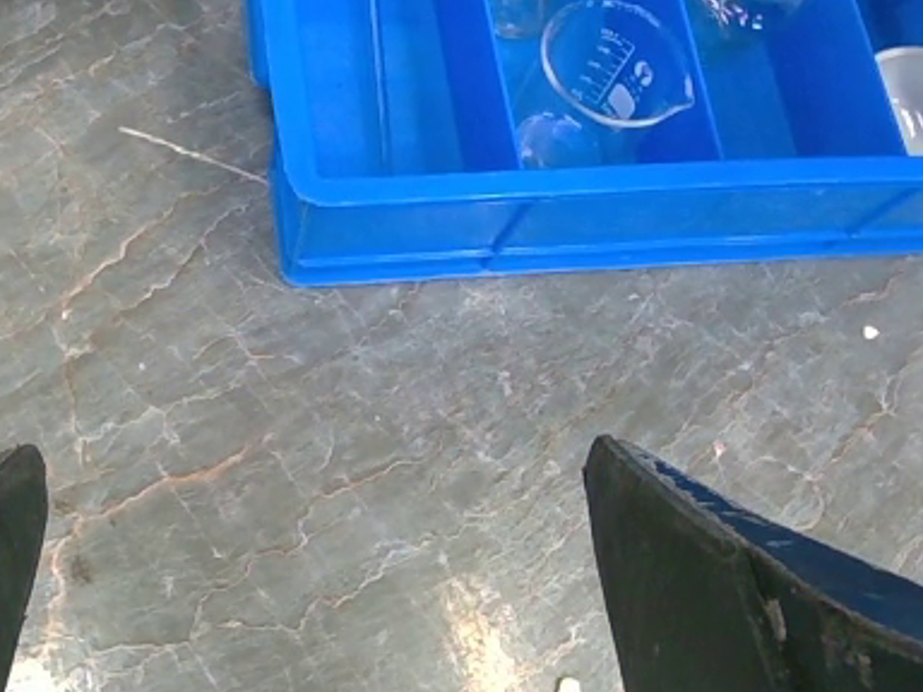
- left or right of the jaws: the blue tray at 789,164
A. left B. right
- B. right
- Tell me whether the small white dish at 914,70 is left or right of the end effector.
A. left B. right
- B. right
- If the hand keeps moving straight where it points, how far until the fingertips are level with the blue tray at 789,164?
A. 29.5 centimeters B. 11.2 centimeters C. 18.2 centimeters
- C. 18.2 centimeters
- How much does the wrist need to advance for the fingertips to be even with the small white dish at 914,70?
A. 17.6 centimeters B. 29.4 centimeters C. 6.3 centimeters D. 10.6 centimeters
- B. 29.4 centimeters
